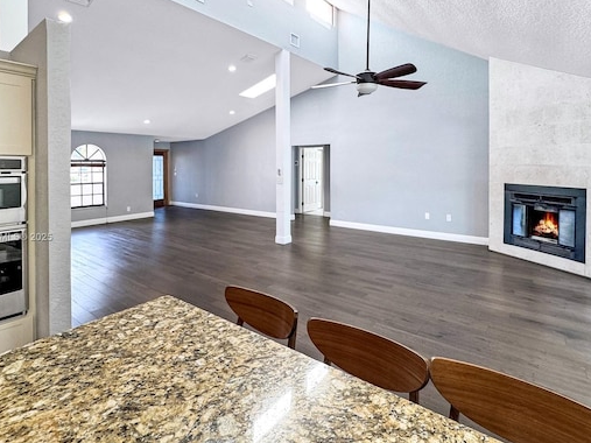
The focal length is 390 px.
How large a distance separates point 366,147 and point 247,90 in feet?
9.73

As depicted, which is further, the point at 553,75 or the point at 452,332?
the point at 553,75

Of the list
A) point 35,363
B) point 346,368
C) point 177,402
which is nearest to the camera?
point 177,402

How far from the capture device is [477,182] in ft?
23.6

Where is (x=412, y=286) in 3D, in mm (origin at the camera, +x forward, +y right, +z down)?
(4673, 1385, 781)

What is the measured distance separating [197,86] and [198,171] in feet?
16.7

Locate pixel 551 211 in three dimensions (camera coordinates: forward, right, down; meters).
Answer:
(5.52, 3.52, -0.12)

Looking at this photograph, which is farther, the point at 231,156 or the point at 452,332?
the point at 231,156

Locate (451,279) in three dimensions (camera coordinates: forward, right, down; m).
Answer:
(4.99, 1.97, 0.74)

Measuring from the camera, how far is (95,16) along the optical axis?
4.81m

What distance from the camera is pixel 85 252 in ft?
20.7

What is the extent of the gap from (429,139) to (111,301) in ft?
20.9

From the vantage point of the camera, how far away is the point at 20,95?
7.43 feet

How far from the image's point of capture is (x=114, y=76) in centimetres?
637

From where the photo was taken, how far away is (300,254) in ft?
20.7

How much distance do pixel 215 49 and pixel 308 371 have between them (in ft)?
21.1

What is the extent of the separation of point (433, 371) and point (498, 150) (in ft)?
19.7

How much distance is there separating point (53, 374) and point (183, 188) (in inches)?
506

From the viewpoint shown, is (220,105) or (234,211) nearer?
(220,105)

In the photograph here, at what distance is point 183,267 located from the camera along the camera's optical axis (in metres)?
5.41

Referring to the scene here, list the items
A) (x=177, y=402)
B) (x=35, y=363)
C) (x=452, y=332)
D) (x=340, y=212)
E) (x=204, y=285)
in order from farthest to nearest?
(x=340, y=212) → (x=204, y=285) → (x=452, y=332) → (x=35, y=363) → (x=177, y=402)

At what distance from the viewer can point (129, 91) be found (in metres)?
7.09

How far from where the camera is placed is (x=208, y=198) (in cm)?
1245
